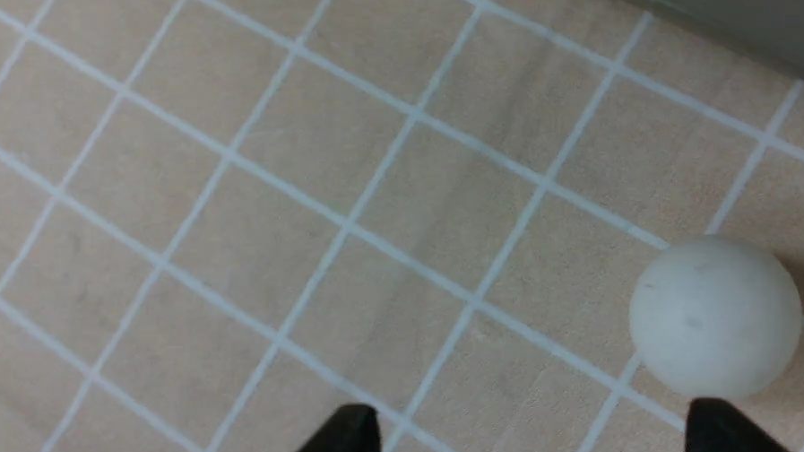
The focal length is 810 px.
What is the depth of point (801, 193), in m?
0.219
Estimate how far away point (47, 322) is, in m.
0.262
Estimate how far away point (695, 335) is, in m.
0.183
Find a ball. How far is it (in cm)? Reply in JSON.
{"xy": [717, 308], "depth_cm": 18.2}
